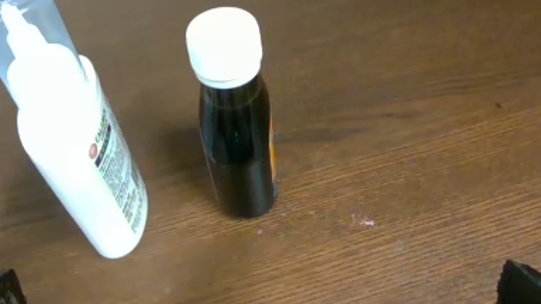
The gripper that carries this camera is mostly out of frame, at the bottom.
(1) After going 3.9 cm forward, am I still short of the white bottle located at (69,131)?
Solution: Yes.
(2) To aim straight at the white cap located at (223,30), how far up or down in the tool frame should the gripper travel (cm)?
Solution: A correction of 3.0 cm up.
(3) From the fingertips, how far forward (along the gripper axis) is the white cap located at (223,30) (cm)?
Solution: It's 11.2 cm.
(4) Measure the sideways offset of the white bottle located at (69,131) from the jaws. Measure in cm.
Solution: Just about 6.9 cm to the left.
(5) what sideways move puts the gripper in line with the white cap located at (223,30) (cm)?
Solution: Should be 0.8 cm to the left.
